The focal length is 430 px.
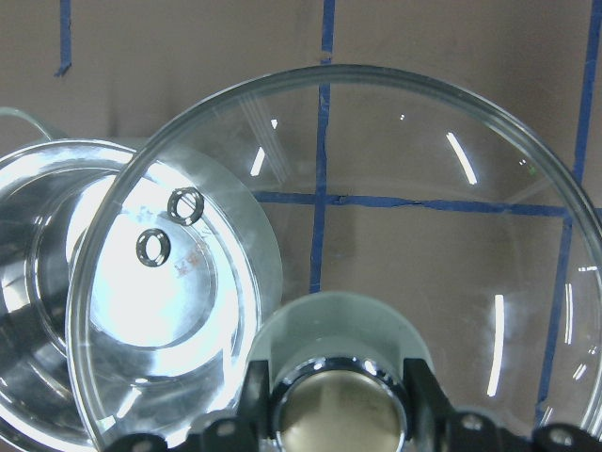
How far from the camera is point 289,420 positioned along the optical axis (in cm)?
12.7

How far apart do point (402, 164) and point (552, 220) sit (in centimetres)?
15.1

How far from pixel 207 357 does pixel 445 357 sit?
23.2cm

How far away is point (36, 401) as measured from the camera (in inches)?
13.33

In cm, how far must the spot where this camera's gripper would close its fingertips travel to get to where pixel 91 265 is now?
12.0

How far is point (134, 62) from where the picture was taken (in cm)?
40.0

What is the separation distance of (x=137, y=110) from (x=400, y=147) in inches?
9.72

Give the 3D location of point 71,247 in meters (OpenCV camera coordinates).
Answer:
(-0.209, 0.021, 0.385)

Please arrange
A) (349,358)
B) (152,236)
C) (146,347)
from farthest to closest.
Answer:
(146,347)
(152,236)
(349,358)

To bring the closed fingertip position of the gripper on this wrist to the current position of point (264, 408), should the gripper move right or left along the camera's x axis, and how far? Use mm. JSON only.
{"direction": "left", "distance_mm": 23}

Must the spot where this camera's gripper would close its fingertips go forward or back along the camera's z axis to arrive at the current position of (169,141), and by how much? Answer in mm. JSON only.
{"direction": "forward", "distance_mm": 33}

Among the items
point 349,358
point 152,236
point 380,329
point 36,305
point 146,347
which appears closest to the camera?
point 349,358

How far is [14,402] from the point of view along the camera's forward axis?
32.8 cm

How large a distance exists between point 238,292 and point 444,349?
236 millimetres

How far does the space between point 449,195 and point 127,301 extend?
29.2 cm

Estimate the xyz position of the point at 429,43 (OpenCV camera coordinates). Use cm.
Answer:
(11.0, -16.0, 38.8)

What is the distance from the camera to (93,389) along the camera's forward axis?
200mm

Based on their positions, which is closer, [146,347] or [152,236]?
[152,236]

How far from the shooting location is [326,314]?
153 mm

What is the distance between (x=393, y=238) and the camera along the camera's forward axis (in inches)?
16.30

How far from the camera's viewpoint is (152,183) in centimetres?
21.3

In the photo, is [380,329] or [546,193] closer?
[380,329]

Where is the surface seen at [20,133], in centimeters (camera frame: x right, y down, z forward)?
(-27.4, -8.6, 41.3)

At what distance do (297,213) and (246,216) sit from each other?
0.384 ft

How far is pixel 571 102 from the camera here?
15.38 inches

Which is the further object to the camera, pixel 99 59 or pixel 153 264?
pixel 99 59

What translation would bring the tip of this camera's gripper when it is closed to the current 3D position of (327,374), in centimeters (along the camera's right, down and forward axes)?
(-0.5, -1.6, -3.2)
